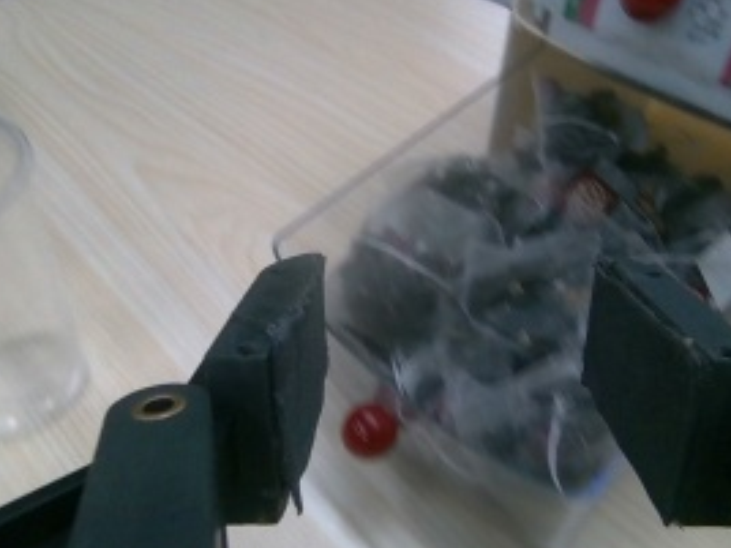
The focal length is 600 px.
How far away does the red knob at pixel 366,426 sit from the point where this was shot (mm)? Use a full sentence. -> The camera is separated from the red knob at pixel 366,426 by 177 mm.
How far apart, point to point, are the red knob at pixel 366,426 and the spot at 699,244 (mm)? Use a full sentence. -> The estimated distance from the spot at 699,244 to the red knob at pixel 366,426 is 133 mm.
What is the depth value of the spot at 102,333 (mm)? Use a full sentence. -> The spot at 102,333 is at a depth of 246 mm.
